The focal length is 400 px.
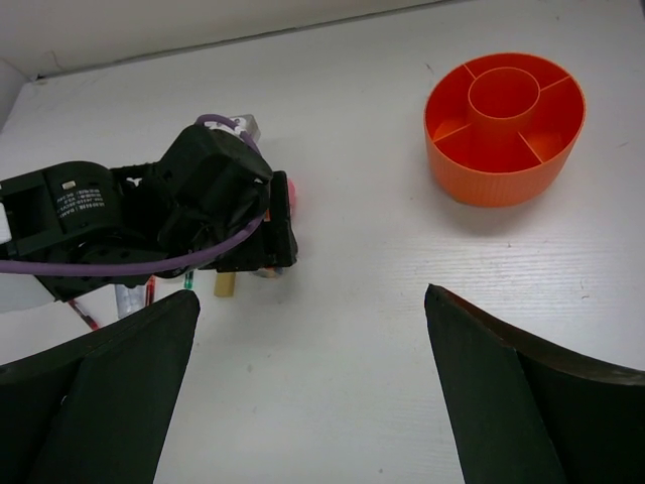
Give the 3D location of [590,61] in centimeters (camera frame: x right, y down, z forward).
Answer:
(33.1, -22.9, 49.0)

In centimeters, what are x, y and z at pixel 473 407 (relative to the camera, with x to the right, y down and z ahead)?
(3.9, 4.2, 10.3)

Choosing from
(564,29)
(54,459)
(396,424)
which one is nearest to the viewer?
(54,459)

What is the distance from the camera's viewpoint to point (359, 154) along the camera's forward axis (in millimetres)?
532

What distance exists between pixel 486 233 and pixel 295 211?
0.773ft

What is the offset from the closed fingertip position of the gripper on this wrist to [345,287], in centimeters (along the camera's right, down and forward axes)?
(3.0, 3.1, 31.9)

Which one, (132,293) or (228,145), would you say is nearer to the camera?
(228,145)

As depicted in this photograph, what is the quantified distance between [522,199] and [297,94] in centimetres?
35.8

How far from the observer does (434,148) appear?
1.300 ft

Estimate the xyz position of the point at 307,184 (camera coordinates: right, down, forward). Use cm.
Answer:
(-2.2, -8.2, 53.7)

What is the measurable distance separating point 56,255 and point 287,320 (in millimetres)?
279

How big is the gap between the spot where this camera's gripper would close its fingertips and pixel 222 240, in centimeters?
17.0

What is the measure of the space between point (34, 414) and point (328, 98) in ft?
1.880

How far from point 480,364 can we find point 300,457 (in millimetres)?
374

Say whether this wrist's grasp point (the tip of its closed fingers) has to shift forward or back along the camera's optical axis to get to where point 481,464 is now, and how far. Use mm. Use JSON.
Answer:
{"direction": "back", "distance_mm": 51}

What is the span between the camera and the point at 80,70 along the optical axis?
80.6 centimetres

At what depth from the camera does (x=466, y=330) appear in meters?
0.107

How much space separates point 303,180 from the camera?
0.540 meters

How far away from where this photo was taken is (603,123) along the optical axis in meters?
0.457

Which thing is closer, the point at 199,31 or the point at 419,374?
the point at 419,374

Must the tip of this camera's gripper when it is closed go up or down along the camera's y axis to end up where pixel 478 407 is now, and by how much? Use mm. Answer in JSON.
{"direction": "down", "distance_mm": 22}

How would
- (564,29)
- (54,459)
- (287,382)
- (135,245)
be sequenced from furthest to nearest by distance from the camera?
(564,29) → (287,382) → (135,245) → (54,459)

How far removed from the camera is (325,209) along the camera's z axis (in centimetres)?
51.5

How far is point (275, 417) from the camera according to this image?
1.425ft

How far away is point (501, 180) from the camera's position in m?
0.375

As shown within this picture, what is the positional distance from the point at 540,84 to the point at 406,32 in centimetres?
27.1

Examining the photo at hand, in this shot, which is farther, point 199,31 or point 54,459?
point 199,31
